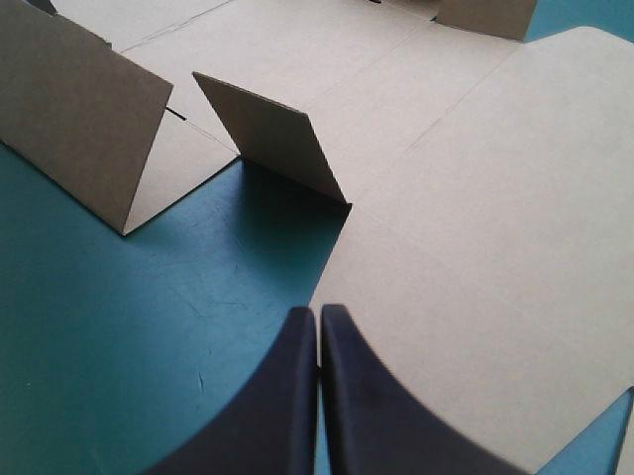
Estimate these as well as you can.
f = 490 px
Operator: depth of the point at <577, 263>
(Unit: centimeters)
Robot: roughly 31.1 centimeters
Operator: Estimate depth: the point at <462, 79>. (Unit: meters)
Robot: roughly 0.450 meters
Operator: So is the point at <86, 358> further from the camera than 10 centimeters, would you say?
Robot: yes
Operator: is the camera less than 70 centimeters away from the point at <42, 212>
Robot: yes
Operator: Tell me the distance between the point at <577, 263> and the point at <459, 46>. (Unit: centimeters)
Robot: roughly 26.9 centimeters
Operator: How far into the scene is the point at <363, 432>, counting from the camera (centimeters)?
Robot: roughly 6.7 centimeters
